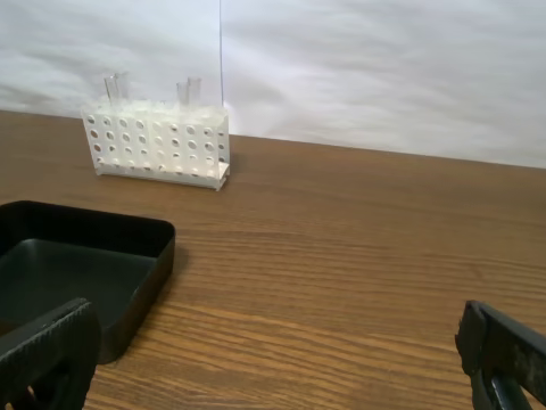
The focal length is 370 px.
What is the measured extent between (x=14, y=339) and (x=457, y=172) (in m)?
0.605

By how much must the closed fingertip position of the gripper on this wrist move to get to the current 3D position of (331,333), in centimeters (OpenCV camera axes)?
(4.7, 7.5, 21.0)

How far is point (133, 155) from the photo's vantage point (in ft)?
1.626

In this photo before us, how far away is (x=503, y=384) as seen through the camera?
0.272 ft

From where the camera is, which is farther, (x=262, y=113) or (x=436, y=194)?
(x=262, y=113)

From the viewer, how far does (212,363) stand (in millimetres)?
280

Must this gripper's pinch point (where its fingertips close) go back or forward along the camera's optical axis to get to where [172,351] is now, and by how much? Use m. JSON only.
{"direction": "forward", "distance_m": 0.189}

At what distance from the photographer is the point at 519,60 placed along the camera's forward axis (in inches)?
20.61

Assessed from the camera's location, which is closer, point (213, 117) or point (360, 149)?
point (213, 117)

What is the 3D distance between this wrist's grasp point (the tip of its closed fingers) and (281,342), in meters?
0.215

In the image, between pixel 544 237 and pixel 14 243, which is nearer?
pixel 14 243

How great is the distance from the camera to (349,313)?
0.326 meters

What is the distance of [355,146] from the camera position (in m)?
0.635

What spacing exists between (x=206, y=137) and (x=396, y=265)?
0.876 feet

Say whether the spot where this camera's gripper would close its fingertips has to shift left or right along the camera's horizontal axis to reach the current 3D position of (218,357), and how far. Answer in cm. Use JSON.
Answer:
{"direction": "left", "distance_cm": 4.3}

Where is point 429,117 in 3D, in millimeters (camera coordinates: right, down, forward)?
(248, -138, 588)

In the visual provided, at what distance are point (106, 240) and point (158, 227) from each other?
62 millimetres

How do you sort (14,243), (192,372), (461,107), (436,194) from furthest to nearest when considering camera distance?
(461,107), (436,194), (14,243), (192,372)

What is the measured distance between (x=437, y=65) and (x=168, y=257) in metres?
0.470

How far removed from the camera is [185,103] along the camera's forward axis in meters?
0.621

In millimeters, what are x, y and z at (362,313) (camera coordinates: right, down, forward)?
(79, 96, 327)

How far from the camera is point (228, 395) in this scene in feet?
0.852

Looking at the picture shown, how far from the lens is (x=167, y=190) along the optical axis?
1.615ft

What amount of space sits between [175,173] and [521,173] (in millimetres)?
526

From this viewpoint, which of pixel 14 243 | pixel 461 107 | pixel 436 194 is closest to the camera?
pixel 14 243

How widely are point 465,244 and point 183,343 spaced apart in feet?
1.058

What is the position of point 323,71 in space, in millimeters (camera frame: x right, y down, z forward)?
(79, -208, 579)
